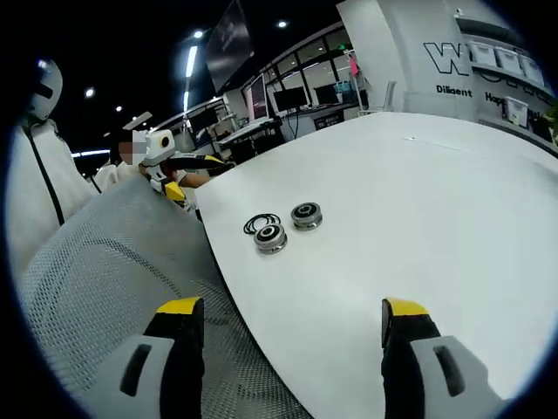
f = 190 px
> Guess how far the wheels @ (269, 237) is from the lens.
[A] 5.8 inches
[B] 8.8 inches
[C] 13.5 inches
B
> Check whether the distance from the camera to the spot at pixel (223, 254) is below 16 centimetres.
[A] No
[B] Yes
A
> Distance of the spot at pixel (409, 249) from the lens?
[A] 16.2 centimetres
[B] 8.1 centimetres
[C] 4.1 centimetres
A
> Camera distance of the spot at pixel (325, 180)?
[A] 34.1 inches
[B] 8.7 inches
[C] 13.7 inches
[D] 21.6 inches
C
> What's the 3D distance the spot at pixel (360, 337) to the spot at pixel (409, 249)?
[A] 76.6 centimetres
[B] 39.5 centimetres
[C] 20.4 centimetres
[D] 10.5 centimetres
D
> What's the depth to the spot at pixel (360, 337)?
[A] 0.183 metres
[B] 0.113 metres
B
